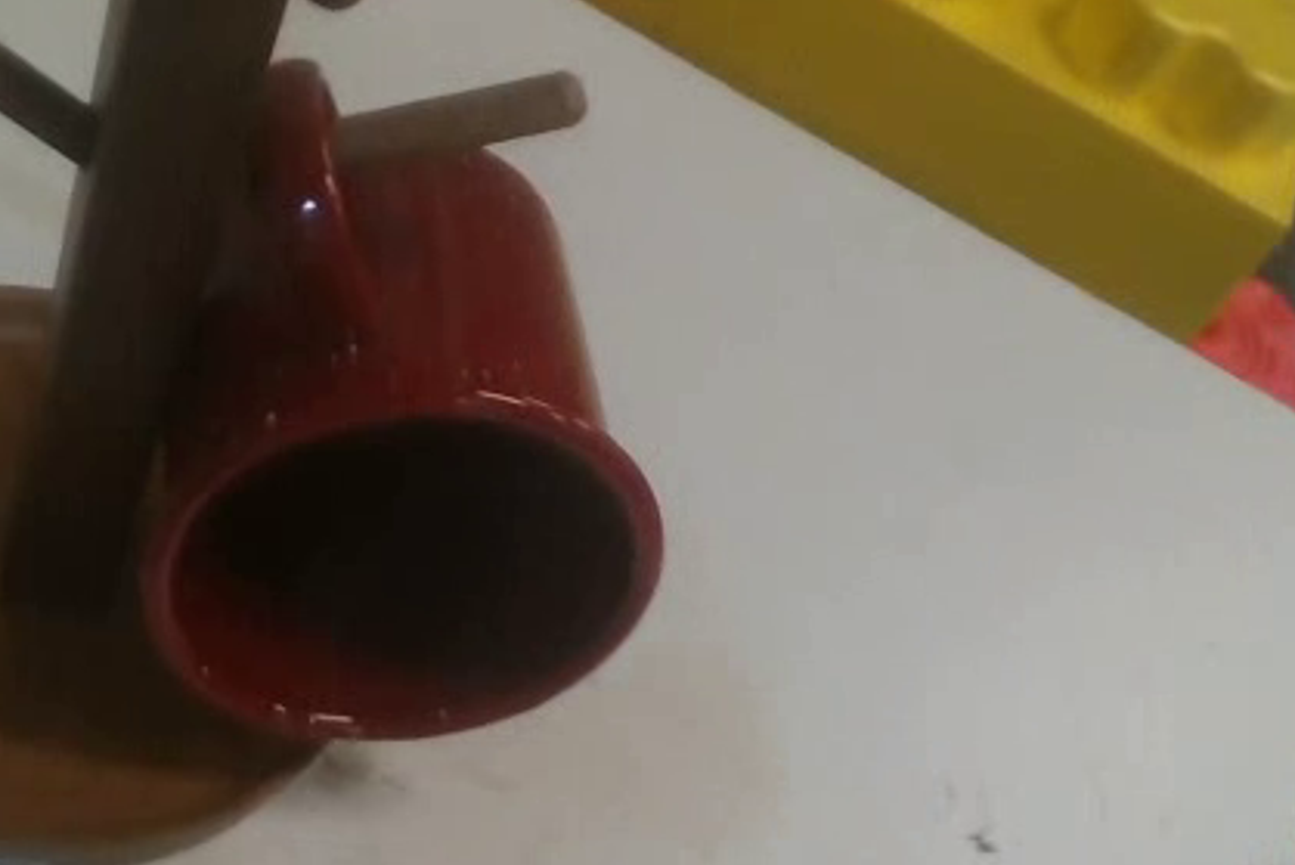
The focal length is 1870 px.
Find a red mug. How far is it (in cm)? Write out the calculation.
Position in the image: (401, 541)
Edges: (342, 736), (510, 168)
Apparent size = sqrt((510 - 342)^2 + (736 - 168)^2) = 592 px
Physical size: about 11.8 cm
Depth = focal length * physical size / apparent size = 1870 * 11.8 / 592 = 37.3 cm
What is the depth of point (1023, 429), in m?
0.56
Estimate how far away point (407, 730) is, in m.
0.38
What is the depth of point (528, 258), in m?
0.36
